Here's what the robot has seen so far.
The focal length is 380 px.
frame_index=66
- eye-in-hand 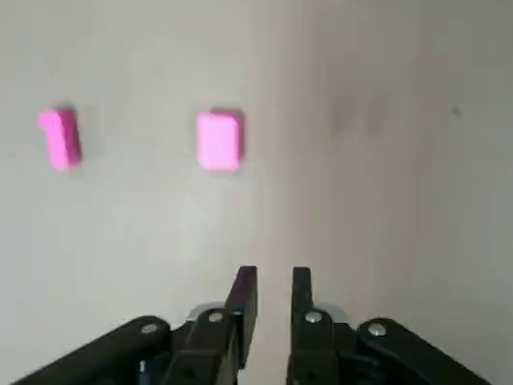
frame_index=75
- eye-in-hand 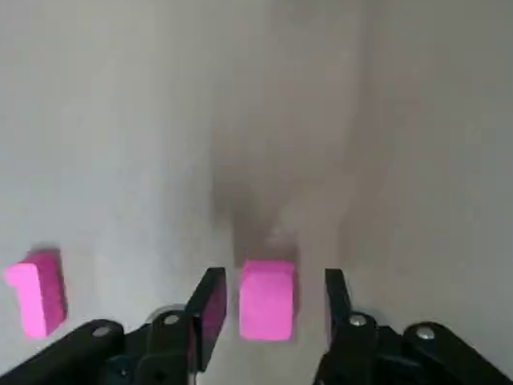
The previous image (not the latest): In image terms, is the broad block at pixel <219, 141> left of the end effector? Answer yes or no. Yes.
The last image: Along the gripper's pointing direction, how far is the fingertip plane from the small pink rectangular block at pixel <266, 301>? Approximately 0.9 centimeters.
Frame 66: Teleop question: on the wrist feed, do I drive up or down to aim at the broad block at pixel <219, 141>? Direction: up.
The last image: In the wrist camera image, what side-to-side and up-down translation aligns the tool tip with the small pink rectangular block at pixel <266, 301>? I'd say 0.5 centimeters left and 1.1 centimeters down.
